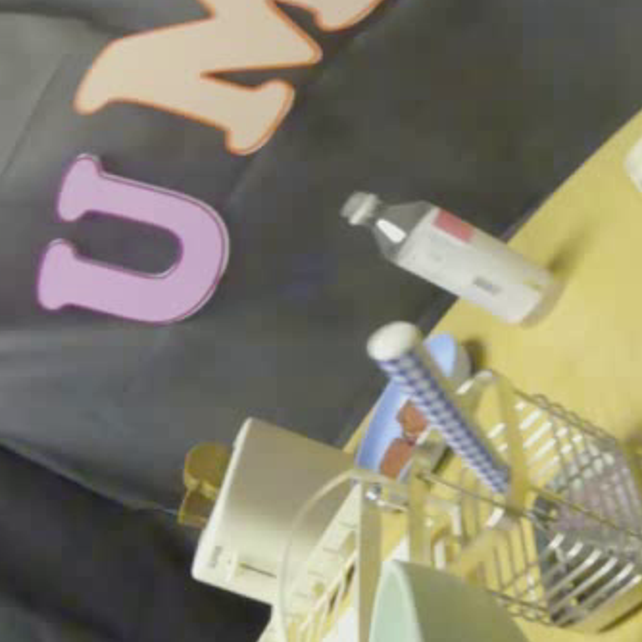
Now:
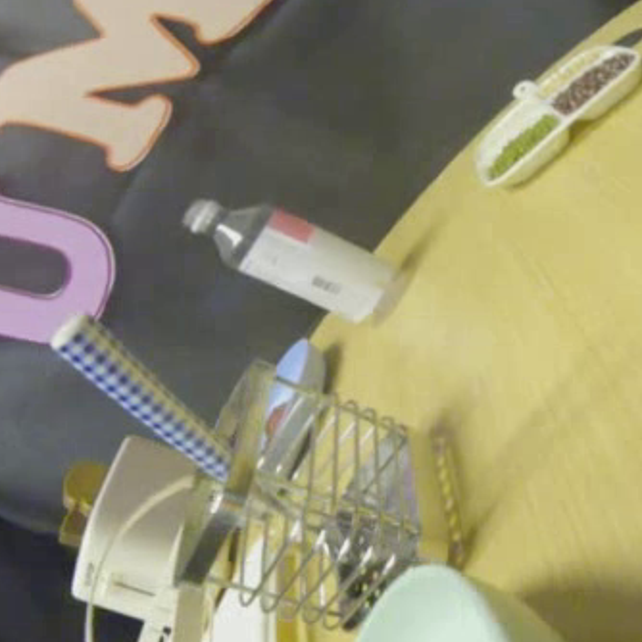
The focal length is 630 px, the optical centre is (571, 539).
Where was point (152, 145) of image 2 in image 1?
[274, 130]
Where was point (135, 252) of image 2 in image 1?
[250, 237]
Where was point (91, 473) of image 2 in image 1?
[214, 455]
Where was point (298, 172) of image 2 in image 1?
[420, 166]
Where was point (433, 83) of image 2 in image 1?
[557, 85]
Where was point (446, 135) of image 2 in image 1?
[570, 137]
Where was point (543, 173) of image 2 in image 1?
out of view
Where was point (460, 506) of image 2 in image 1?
out of view
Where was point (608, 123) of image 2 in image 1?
out of view
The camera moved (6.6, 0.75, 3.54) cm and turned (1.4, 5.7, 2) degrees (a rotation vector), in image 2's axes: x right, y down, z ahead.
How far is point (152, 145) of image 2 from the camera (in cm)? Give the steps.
In image 1: (274, 130)
Lens distortion: too large to triangulate
Depth ≈ 47.7 cm
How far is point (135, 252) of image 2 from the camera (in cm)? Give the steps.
In image 1: (250, 237)
Lens distortion: too large to triangulate
Depth ≈ 60.1 cm
